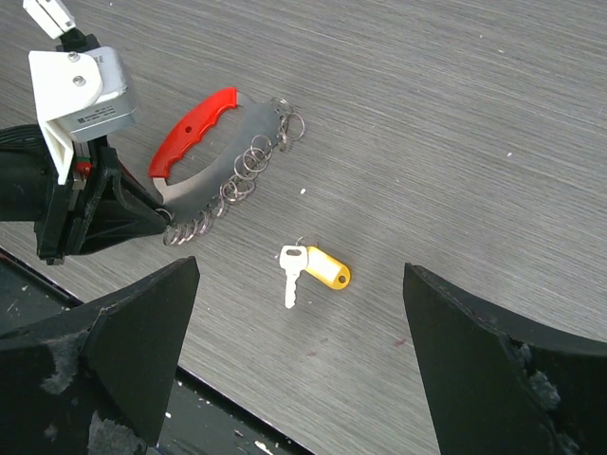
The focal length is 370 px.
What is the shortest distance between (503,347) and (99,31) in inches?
18.87

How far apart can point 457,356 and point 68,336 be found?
3.59 inches

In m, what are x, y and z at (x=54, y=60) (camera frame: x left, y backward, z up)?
(0.132, -0.194, 0.088)

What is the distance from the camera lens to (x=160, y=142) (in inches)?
14.35

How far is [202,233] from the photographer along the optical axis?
0.343 m

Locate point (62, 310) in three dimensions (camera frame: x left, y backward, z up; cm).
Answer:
(23.8, -36.1, -8.2)

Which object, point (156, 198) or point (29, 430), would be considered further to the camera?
point (156, 198)

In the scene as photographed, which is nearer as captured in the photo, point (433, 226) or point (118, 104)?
point (118, 104)

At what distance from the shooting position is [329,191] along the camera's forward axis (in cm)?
32.5

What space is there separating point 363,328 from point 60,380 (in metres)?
0.260

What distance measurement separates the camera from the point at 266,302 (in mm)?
322

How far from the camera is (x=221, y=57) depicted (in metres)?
0.364

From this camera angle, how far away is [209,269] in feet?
1.105

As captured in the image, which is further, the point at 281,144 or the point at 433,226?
the point at 281,144

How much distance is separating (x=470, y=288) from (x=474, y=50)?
20.3 cm

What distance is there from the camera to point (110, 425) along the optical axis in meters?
0.086

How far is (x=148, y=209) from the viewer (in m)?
0.311

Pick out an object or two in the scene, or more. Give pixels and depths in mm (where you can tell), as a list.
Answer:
- yellow tag [329, 269]: 309 mm
- keyring [294, 258]
